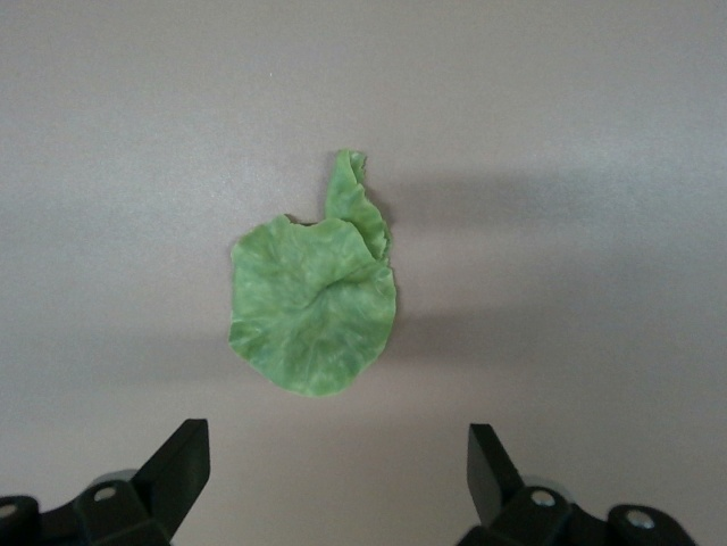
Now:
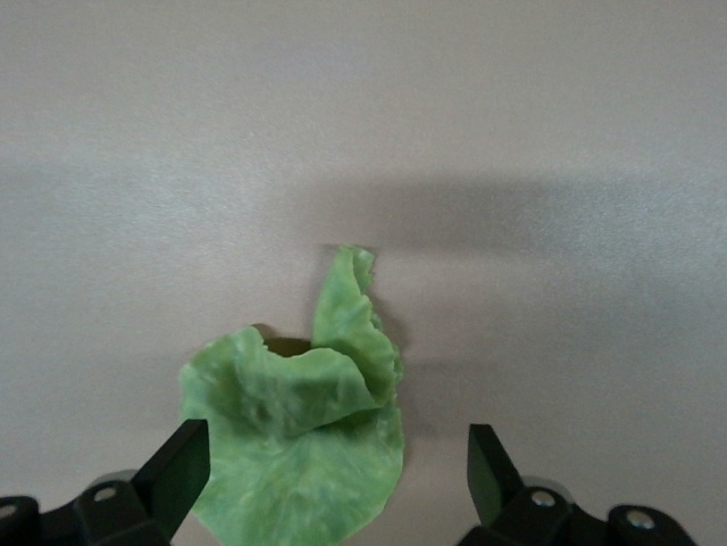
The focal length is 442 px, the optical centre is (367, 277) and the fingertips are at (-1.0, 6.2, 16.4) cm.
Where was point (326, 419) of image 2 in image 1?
[338, 275]
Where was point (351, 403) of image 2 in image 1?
[355, 259]
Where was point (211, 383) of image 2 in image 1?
[254, 257]
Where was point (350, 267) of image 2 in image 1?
[348, 162]
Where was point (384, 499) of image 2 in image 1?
[385, 339]
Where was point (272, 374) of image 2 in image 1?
[297, 244]
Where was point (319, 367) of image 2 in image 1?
[331, 232]
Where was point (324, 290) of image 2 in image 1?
[330, 183]
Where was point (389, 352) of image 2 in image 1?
[379, 220]
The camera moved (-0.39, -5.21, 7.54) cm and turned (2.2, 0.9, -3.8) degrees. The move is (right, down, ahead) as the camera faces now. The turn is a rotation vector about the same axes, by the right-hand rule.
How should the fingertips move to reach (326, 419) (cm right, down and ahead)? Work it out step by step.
Same point in image 1: (338, 275)
Lens distortion: small
With the camera's turn undone = (338, 275) rotated by (-2.2, -0.9, 3.8) degrees = (331, 290)
Parallax in y = 290 − 419 = -129 px
Pixels from centre = 290 − 277 = 13 px
Depth = (focal length × move down − pixels from centre × move ahead) / parallax = (442 × (-5.21) − 13 × 7.54) / (-129) = (-2302.82 − 98.02) / (-129) = -2400.84 / (-129) = 18.6 cm
Right of the camera = (x − centre x) × depth / focal length = (326 − 367) × 18.6 / 442 = -1.7 cm
Down from the camera = (y − centre y) × depth / focal length = (419 − 277) × 18.6 / 442 = 6.0 cm
From the fingertips = (right, down, depth) − fingertips = (-1.7, 6.0, 18.6) − (-1.0, 6.2, 16.4) = (-0.7, -0.2, 2.2) cm
Between the fingers? no
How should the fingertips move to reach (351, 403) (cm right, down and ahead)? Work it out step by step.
Same point in image 1: (355, 259)
Lens distortion: small
With the camera's turn undone = (355, 259) rotated by (-2.2, -0.9, 3.8) degrees = (349, 275)
Parallax in y = 275 − 403 = -128 px
Pixels from centre = 275 − 277 = -2 px
Depth = (focal length × move down − pixels from centre × move ahead) / parallax = (442 × (-5.21) − (-2) × 7.54) / (-128) = (-2302.82 − (-15.08)) / (-128) = -2287.74 / (-128) = 17.9 cm
Right of the camera = (x − centre x) × depth / focal length = (351 − 367) × 17.9 / 442 = -0.6 cm
Down from the camera = (y − centre y) × depth / focal length = (403 − 277) × 17.9 / 442 = 5.1 cm
From the fingertips = (right, down, depth) − fingertips = (-0.6, 5.1, 17.9) − (-1.0, 6.2, 16.4) = (0.4, -1.1, 1.5) cm
Between the fingers? maybe
